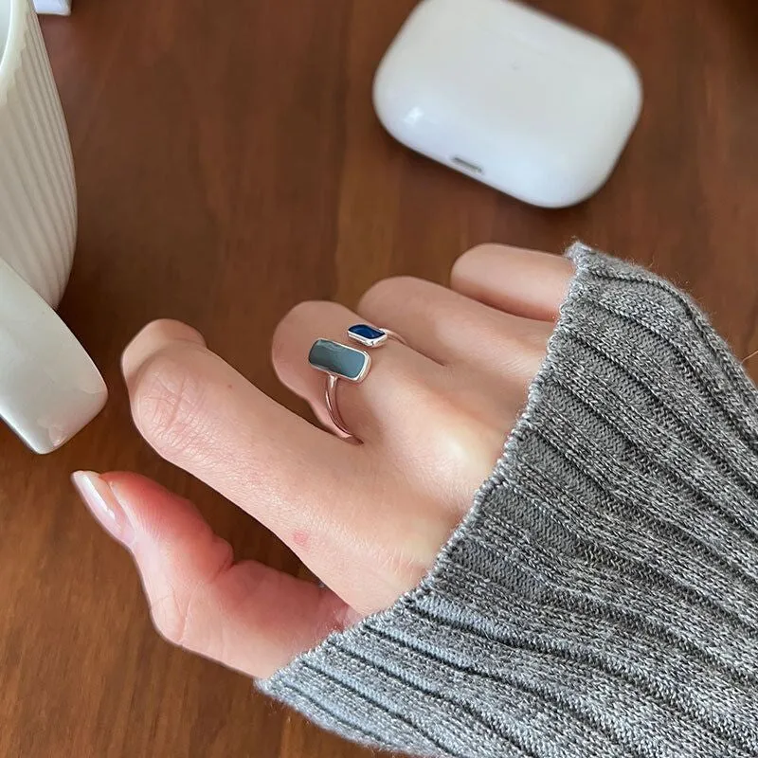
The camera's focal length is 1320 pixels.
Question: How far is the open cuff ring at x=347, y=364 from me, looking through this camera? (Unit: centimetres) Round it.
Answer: Roughly 25 cm.

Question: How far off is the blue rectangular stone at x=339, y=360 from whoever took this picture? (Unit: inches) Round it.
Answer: Roughly 10 in.

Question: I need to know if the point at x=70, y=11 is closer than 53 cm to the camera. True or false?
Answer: True.

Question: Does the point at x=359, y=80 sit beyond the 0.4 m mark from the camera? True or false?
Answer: False.

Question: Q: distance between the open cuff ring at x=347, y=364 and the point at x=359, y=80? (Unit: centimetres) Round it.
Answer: Roughly 8 cm.

